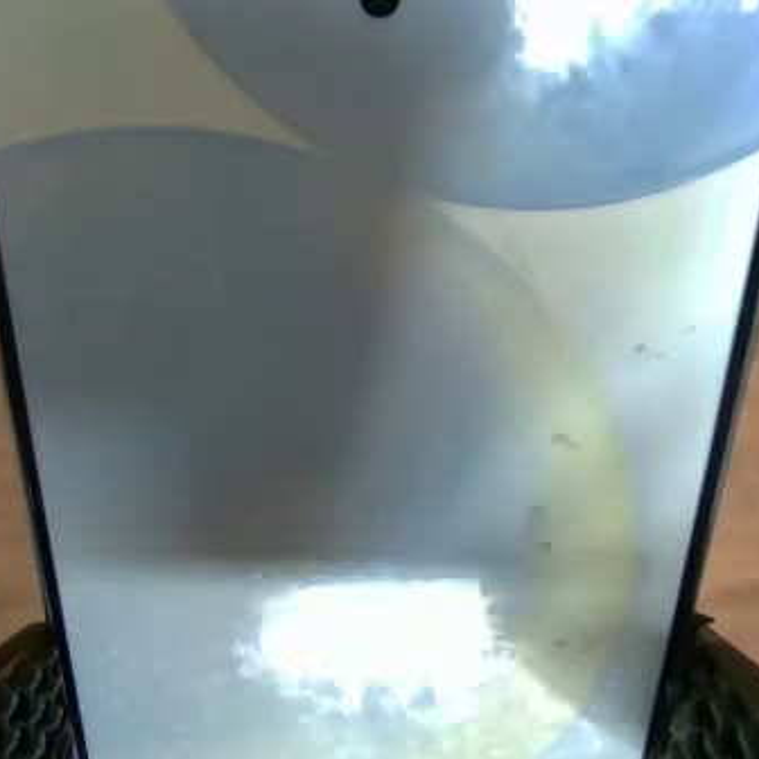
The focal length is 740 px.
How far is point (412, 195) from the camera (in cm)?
7.2
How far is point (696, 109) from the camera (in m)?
0.069
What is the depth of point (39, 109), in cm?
7.0
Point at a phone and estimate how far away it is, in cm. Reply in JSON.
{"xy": [382, 224], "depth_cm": 7.3}
